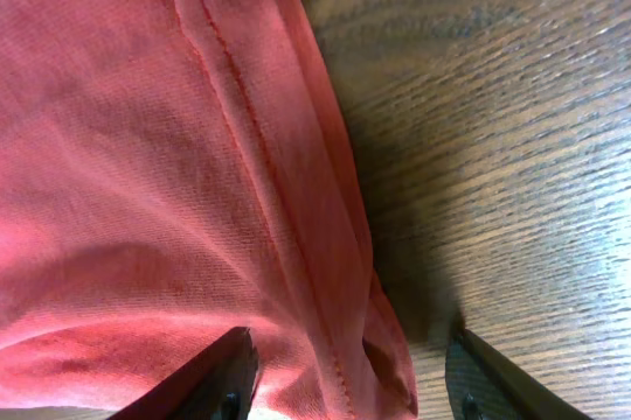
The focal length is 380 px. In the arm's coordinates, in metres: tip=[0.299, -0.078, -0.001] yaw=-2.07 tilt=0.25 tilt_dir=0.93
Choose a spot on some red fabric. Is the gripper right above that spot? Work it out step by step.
Red fabric: pixel (174, 229)
Where the gripper would land: (348, 347)
Gap right in the image ≈ -0.047 m
Gap up in the image ≈ 0.026 m
Image right, in the arm's axes = (cos(yaw), sin(yaw)) = (cos(-2.07), sin(-2.07)) = (-0.479, -0.878)
Image up, in the arm's axes = (-sin(yaw), cos(yaw)) = (0.878, -0.479)
Move = gap right × image right + gap up × image up = -0.047 × (-0.479, -0.878) + 0.026 × (0.878, -0.479) = (0.045, 0.029) m
New position = tip + move = (0.299, -0.078) + (0.045, 0.029) = (0.344, -0.049) m
Distance to move = √(0.045² + 0.029²) = 0.054 m
Lined up (within 0.02 m)? 0.054 ≥ 0.02, so no
